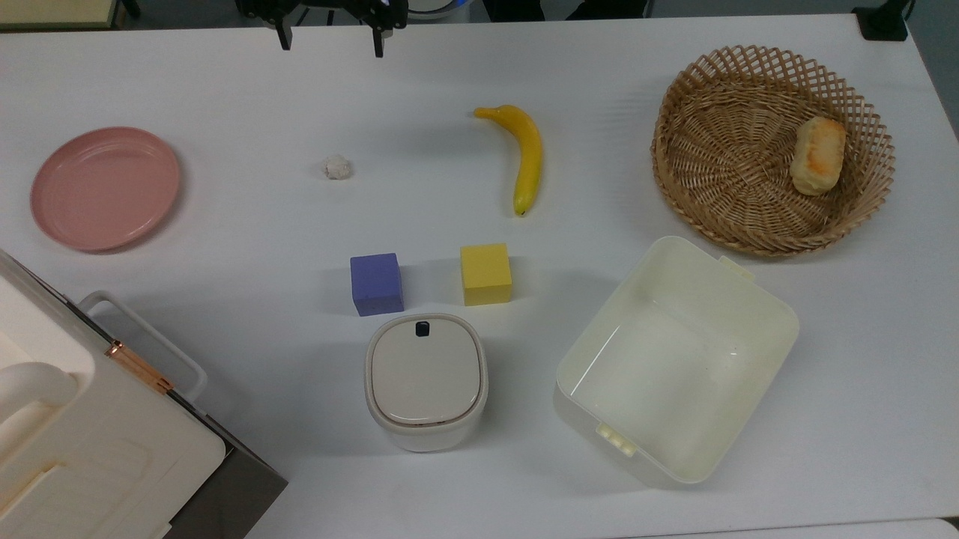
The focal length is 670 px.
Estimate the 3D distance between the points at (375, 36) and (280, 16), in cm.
8.9
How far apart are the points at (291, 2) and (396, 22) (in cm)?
9.5
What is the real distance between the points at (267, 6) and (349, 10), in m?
0.083
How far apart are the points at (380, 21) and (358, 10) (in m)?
0.025
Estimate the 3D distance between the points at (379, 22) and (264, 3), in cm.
10.8
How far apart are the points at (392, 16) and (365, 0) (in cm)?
2.8
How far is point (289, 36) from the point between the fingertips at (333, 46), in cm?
4.4
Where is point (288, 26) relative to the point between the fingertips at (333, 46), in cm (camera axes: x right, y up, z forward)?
-4.1, 1.5, -1.4
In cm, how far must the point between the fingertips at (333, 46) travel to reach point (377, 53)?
4.8
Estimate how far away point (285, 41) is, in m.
0.657
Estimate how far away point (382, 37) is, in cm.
65.1
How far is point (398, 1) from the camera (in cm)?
60.1
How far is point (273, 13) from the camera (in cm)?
62.2
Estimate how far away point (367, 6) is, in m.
0.615
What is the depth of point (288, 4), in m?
0.603
